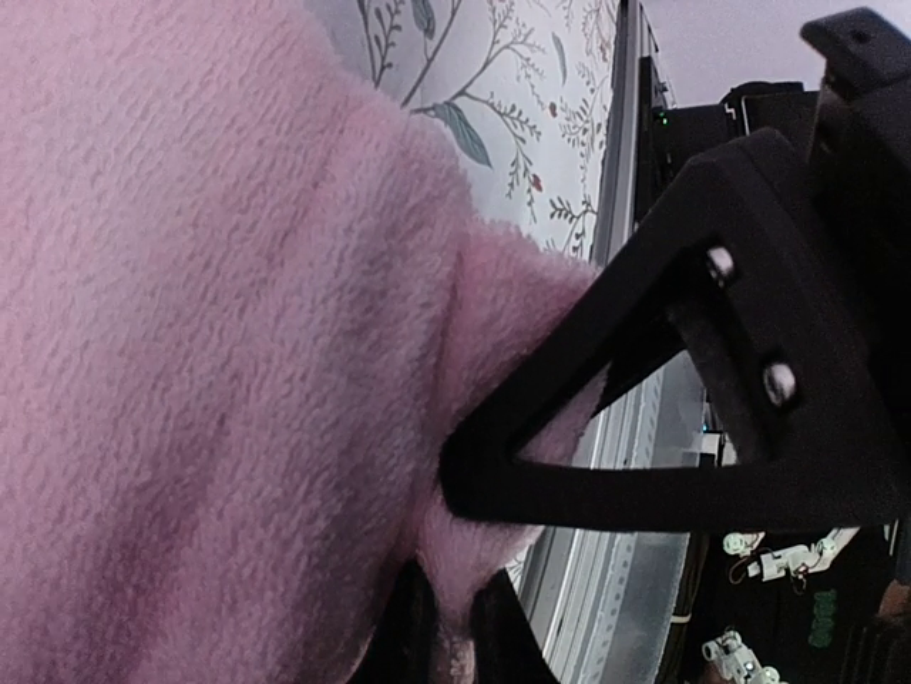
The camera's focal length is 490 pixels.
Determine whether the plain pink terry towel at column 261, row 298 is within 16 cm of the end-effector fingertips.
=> yep
